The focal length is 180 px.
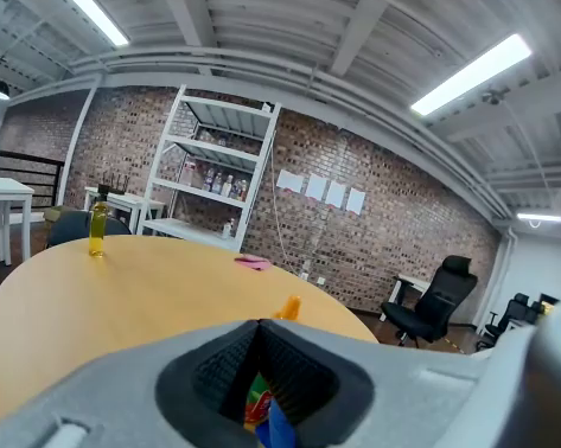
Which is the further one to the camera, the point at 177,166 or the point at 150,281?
the point at 177,166

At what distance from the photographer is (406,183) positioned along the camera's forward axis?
239.4 centimetres

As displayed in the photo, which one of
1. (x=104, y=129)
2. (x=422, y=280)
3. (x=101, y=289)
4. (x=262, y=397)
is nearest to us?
(x=262, y=397)

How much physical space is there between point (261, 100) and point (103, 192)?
2305mm

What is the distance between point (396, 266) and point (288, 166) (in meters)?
2.144

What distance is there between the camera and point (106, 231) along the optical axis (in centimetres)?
55.1

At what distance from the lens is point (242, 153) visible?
4.884 feet

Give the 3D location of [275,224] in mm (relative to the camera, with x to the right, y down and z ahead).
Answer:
(-57, 6, 2207)

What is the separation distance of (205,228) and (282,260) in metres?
1.056

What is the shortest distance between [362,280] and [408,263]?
2.865ft

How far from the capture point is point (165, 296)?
339 millimetres

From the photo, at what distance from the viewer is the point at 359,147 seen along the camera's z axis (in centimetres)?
226.4

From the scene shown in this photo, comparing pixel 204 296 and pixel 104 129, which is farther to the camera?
pixel 104 129

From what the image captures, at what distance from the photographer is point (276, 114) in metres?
1.499

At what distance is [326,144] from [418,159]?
1.520 metres

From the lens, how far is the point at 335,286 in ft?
7.657

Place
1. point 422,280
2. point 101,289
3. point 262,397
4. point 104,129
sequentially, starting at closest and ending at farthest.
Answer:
point 262,397
point 101,289
point 104,129
point 422,280

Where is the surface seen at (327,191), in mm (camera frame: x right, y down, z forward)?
(599, -413, 2240)

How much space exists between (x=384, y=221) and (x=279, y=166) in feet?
5.333

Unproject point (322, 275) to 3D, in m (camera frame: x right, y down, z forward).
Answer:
(0.557, 0.676, 2.297)

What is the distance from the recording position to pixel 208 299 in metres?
0.407

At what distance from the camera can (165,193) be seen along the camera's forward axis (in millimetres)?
2003
